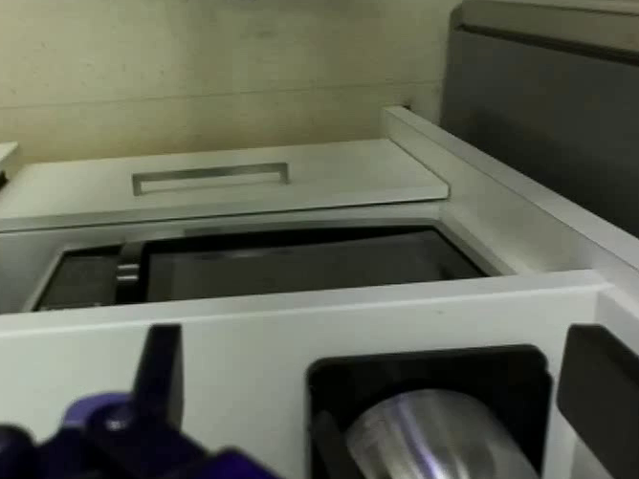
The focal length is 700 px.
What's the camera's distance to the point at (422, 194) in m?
Approximately 1.065 m.

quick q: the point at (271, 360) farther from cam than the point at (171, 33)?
No

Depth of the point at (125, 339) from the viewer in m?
Looks like 0.583 m.

